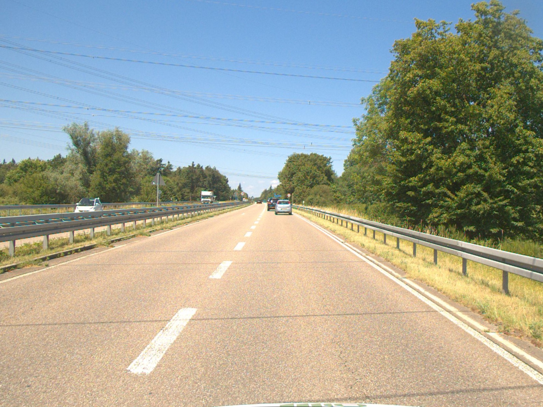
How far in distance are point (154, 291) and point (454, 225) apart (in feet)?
56.4

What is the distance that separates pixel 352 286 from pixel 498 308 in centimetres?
300

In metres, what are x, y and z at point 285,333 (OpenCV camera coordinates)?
(0.17, 1.43, 6.32)

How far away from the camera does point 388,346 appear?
18.7 ft

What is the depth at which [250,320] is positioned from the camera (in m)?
7.04

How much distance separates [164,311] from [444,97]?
20.2 meters

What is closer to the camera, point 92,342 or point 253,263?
point 92,342

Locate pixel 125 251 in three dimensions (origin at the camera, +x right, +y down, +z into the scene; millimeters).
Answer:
(-4127, 1307, 15687)

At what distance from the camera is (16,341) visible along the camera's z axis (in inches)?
238

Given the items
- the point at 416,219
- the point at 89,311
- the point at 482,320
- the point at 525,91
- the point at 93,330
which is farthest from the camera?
the point at 416,219

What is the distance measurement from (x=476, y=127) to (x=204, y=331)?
817 inches

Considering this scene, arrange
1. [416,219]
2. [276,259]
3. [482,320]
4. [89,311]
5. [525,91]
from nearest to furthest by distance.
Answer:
[482,320], [89,311], [276,259], [525,91], [416,219]

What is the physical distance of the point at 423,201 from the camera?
2688cm

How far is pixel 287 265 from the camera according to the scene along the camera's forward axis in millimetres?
12730

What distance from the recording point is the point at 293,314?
736 cm

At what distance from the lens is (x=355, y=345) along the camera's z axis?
5.79 m

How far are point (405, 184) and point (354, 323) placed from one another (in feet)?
72.7

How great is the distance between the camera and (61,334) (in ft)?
20.6

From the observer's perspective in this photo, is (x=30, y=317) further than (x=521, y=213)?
No

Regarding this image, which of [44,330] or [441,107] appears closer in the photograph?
[44,330]

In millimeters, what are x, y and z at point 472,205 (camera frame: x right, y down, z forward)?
(8627, 77, 23217)

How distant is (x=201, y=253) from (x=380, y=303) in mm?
8300

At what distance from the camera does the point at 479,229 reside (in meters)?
24.2
